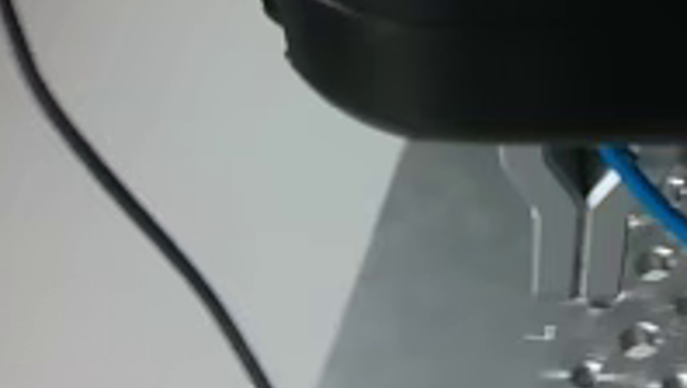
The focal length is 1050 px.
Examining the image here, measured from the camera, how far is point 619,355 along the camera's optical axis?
0.740 ft

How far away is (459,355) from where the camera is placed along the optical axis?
0.239m

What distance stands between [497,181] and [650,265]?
0.152 ft

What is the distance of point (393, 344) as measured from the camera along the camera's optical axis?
24.7 cm

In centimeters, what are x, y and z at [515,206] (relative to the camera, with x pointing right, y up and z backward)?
(4.2, -0.3, -25.9)

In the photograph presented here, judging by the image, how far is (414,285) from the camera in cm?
25.5

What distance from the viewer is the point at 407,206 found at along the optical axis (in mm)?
269

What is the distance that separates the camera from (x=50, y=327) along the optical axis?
106.0 cm

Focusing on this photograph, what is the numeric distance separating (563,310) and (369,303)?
0.157 ft

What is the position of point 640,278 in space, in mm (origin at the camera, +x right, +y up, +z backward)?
(68, -19, -235)

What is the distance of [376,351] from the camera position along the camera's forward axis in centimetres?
24.7

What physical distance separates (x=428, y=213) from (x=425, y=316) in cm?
3.0

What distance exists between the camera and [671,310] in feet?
0.746

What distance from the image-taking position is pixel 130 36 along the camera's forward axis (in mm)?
1262

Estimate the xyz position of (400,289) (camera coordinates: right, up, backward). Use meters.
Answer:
(0.014, -0.023, -0.255)
